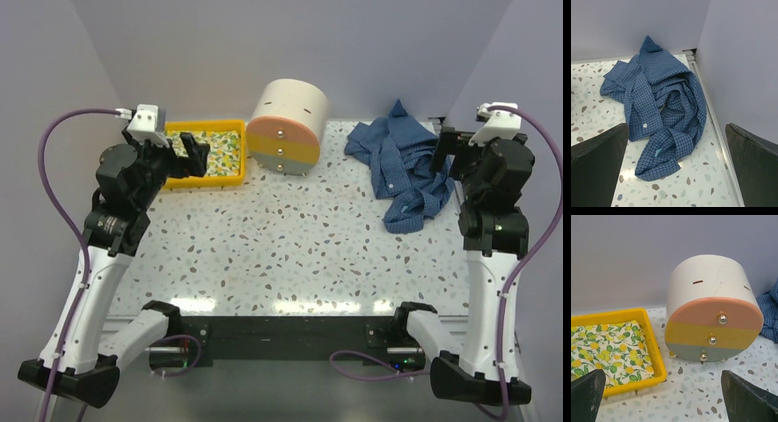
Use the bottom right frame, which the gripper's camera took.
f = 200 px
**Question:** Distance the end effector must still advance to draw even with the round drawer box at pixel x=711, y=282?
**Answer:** 11.9 in

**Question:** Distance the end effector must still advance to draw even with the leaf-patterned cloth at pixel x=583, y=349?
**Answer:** 9.6 in

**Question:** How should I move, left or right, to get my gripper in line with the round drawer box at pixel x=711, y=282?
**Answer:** right

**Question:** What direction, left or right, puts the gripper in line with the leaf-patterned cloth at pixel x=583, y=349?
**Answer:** left

